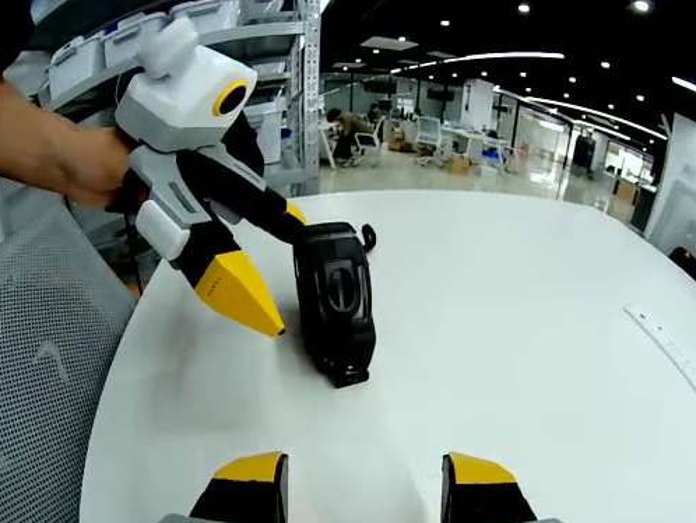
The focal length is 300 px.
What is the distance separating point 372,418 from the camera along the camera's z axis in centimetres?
16.0

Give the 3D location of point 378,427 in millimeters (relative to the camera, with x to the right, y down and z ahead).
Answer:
(17, 97, 155)

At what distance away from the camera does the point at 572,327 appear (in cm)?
23.0

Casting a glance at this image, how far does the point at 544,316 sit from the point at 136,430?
365 millimetres

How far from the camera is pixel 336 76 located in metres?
5.11

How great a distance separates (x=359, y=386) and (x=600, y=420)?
0.19 metres

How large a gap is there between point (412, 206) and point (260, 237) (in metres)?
0.26

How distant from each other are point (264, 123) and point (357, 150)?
292.9cm

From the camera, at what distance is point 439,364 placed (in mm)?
198

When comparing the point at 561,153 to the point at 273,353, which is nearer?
the point at 273,353

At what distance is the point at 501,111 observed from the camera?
4755mm

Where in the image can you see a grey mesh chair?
(13, 417)

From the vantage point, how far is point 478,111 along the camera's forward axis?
4.81 metres

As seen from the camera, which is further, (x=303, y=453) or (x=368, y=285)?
(x=368, y=285)

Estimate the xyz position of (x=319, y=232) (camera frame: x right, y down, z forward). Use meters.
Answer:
(-0.019, -0.019, 0.198)

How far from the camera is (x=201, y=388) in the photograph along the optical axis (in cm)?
17.7

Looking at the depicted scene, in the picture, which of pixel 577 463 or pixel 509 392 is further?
pixel 509 392

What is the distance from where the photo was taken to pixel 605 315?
248 millimetres

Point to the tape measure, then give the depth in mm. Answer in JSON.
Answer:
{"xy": [336, 297], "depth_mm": 176}
